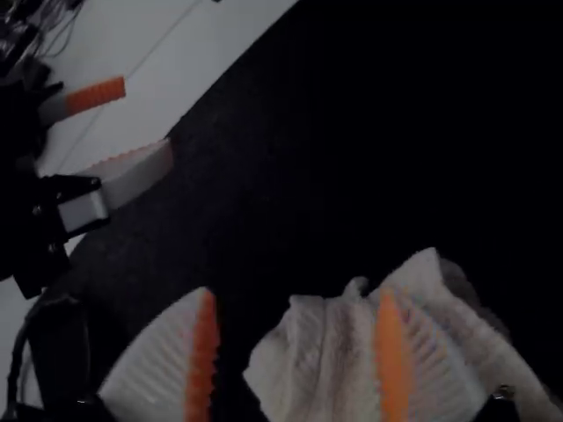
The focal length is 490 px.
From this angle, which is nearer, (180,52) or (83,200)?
(83,200)

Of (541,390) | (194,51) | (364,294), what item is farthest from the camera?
(194,51)

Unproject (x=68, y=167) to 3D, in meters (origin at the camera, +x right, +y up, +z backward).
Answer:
(-0.273, 0.065, -0.546)

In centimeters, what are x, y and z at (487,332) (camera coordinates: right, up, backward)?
(7.6, -4.3, -16.6)

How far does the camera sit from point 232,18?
1.476 feet

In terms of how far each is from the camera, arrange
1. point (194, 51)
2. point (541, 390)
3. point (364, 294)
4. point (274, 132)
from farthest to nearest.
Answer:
point (194, 51) → point (274, 132) → point (364, 294) → point (541, 390)

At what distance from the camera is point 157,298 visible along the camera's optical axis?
13.37 inches

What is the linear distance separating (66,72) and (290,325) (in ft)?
2.36

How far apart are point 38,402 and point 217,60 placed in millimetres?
397

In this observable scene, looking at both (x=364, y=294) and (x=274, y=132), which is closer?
(x=364, y=294)

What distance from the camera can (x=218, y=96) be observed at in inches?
15.45

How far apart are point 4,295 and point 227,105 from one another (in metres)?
0.42

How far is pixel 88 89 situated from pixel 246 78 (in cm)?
15.2

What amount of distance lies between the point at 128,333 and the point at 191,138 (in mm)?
166

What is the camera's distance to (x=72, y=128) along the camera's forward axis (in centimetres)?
58.8

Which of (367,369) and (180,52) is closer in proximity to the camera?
(367,369)

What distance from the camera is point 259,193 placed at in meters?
0.32

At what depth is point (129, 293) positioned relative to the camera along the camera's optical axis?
14.20 inches

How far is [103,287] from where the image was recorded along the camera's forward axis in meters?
0.39

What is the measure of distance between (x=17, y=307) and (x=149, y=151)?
1.452 ft

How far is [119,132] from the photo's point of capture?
492 mm

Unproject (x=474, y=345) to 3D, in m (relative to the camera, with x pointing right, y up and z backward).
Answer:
(0.074, -0.050, -0.174)

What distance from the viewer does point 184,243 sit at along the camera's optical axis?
345 millimetres
